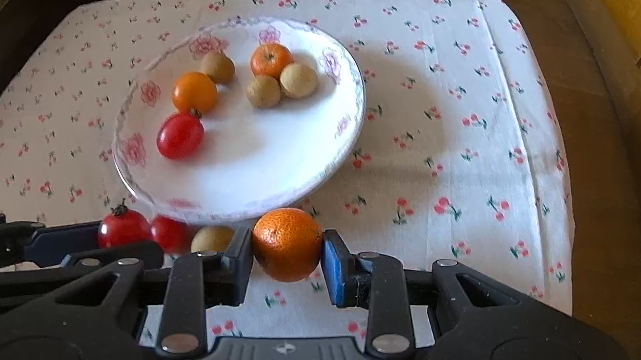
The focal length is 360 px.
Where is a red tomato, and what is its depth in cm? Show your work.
Pixel: (181, 133)
Edges: (172, 159), (188, 113)
Size in the image = √((188 - 172)² + (159 - 113)²) = 49 px
True size ≈ 3.5 cm
Distance from the camera = focal length × true size / size in the image = 360 × 3.5 / 49 = 25.7 cm
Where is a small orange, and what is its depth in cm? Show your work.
Pixel: (285, 237)
Edges: (287, 208), (287, 281)
Size in the image = 281 - 208 = 73 px
True size ≈ 2.9 cm
Distance from the camera = focal length × true size / size in the image = 360 × 2.9 / 73 = 14.3 cm
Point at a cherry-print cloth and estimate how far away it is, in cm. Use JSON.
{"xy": [456, 168], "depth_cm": 22.6}
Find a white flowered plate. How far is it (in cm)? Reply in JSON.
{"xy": [256, 161], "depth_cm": 25.3}
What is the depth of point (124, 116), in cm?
26.2
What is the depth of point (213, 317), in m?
0.20
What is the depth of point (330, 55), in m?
0.27
